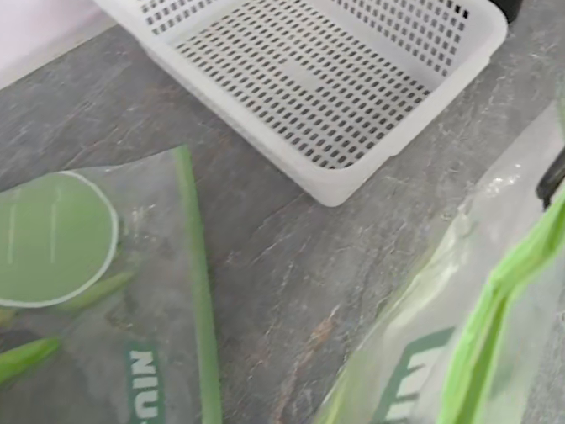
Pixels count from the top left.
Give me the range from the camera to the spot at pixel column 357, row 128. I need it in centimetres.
57.5 centimetres

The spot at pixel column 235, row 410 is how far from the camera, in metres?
0.465 metres

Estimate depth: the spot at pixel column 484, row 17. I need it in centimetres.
51.4 centimetres

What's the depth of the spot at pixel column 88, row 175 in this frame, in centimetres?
51.0 centimetres

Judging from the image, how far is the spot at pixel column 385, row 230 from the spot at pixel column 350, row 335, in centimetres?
9.8 centimetres

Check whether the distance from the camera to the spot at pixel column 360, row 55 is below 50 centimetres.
no

